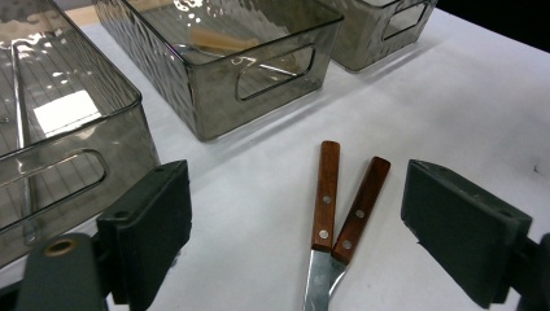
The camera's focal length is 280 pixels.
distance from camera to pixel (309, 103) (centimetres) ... 28.8
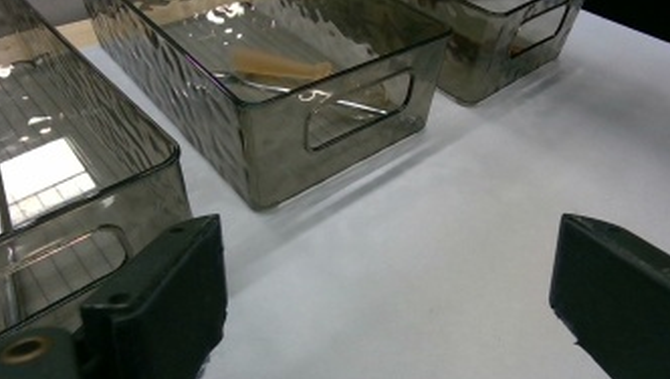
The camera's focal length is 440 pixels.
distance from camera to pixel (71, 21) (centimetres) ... 43.8
